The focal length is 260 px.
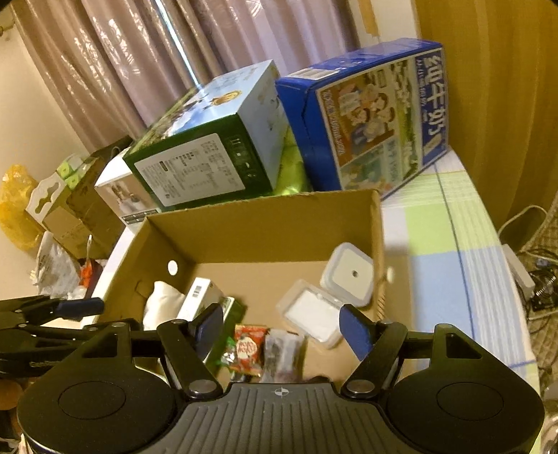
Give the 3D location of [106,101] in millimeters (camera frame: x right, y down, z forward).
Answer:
(-1045, -783, 1265)

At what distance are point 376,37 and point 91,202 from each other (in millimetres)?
1346

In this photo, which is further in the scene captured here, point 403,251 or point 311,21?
point 311,21

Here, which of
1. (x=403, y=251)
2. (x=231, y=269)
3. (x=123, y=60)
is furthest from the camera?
(x=123, y=60)

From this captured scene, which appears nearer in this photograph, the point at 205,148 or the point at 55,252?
the point at 205,148

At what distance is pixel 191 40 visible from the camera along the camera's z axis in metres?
1.026

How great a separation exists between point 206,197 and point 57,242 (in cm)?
108.0

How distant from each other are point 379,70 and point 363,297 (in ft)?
0.952

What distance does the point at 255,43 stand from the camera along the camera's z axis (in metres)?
1.061

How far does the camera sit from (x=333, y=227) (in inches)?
12.71

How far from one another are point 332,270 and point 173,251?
0.274 meters

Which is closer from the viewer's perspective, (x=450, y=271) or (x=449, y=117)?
(x=450, y=271)

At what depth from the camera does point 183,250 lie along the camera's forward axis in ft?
1.435

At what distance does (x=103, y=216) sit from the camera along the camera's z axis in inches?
44.24

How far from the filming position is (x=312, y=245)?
35.9 centimetres

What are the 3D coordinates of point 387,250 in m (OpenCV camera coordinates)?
(0.156, 0.033, 0.365)

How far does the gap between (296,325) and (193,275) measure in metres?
0.216

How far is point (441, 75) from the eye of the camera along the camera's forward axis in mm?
340

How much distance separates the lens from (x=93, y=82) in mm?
1178

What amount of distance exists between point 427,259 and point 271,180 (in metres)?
0.243

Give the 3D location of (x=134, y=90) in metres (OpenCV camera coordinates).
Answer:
(-0.811, -0.788, 1.223)

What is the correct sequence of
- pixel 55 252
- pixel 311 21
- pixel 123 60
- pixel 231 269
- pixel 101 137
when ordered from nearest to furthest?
pixel 231 269 < pixel 55 252 < pixel 311 21 < pixel 123 60 < pixel 101 137

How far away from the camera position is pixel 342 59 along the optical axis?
0.323 meters
